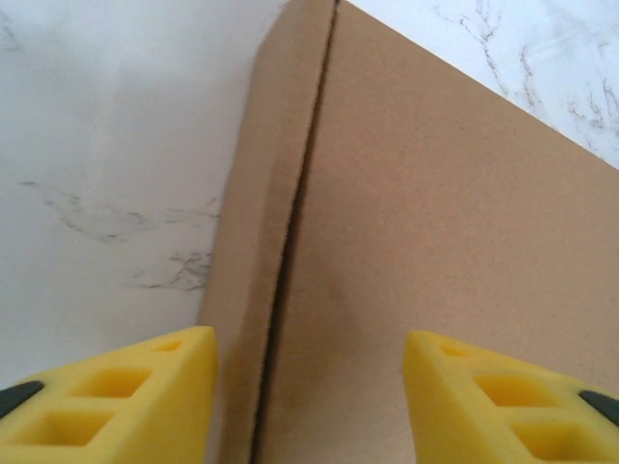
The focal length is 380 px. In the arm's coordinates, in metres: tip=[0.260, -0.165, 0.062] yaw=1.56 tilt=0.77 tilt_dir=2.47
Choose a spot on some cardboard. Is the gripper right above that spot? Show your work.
Cardboard: at (450, 217)
Going straight down, the gripper lands at: (302, 343)
Error right in the image: about 0.058 m
Error up in the image: about 0.038 m
Image right, in the arm's axes = (cos(yaw), sin(yaw)) = (cos(1.56), sin(1.56)) = (0.011, 1.000)
Image up, in the arm's axes = (-sin(yaw), cos(yaw)) = (-1.000, 0.011)
Move = error right * image right + error up * image up = 0.058 * (0.011, 1.000) + 0.038 * (-1.000, 0.011) = (-0.037, 0.058) m
Target = tip + move = (0.260, -0.165) + (-0.037, 0.058) = (0.223, -0.107) m
Distance to move = sqrt((-0.037)^2 + 0.058^2) = 0.069 m
Lined up (within 0.02 m)? 0.069 >= 0.02, so no
